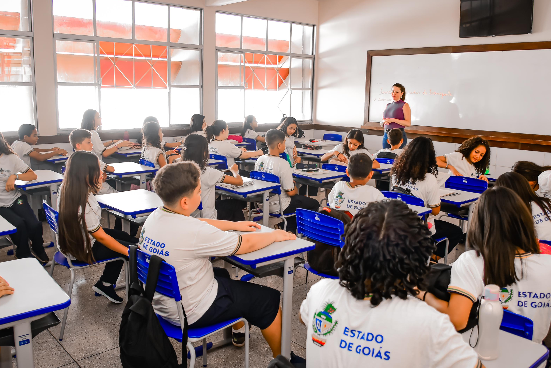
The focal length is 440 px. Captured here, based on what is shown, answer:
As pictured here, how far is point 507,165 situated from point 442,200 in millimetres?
3877

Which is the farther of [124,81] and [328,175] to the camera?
[124,81]

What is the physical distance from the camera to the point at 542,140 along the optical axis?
6492mm

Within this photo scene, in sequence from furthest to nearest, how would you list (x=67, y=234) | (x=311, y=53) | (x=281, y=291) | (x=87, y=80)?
(x=311, y=53), (x=87, y=80), (x=281, y=291), (x=67, y=234)

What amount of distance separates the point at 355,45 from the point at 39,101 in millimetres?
5803

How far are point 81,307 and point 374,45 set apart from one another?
7154 mm

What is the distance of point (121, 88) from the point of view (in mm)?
6951

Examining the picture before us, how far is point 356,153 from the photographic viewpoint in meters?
3.17

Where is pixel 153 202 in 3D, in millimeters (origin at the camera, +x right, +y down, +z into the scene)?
(-914, 141, 3283)

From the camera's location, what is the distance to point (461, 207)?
12.0 feet

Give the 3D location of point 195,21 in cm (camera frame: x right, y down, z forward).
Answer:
(-141, -285, 763)

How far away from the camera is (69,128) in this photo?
646 cm

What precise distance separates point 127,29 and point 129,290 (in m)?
5.86

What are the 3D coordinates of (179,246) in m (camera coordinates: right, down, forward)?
(-0.42, 0.28, 1.93)

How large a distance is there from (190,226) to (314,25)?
27.5 ft

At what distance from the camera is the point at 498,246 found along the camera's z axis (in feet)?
5.52

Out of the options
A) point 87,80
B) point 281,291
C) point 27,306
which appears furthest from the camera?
point 87,80

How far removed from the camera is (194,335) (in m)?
1.95

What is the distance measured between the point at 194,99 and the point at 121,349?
6433 millimetres

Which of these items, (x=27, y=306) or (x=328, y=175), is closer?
(x=27, y=306)

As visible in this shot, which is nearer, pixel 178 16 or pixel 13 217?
pixel 13 217

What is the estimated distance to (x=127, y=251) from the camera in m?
2.76

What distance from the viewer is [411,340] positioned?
3.60 ft
